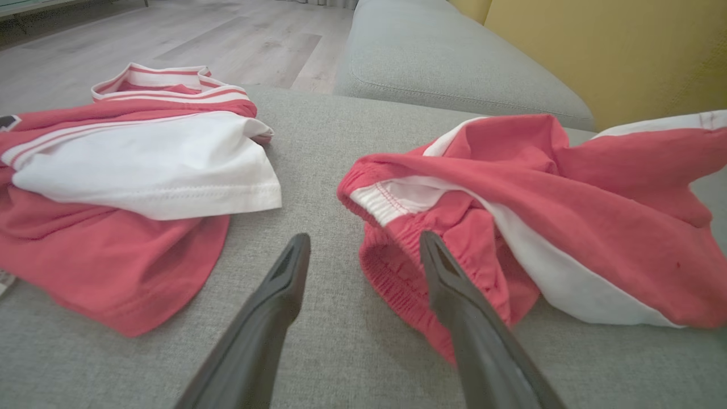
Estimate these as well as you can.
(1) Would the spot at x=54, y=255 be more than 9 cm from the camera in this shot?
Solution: yes
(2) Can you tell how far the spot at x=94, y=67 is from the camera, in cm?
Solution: The spot at x=94, y=67 appears at a camera distance of 120.1 cm.
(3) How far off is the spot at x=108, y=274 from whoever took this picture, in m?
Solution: The estimated depth of the spot at x=108, y=274 from the camera is 0.122 m.
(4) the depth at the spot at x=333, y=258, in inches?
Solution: The range from the camera to the spot at x=333, y=258 is 6.6 in.
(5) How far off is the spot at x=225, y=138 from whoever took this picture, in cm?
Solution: The depth of the spot at x=225, y=138 is 17.7 cm.
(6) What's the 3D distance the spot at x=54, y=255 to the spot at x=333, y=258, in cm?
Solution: The distance of the spot at x=54, y=255 from the spot at x=333, y=258 is about 13.7 cm.
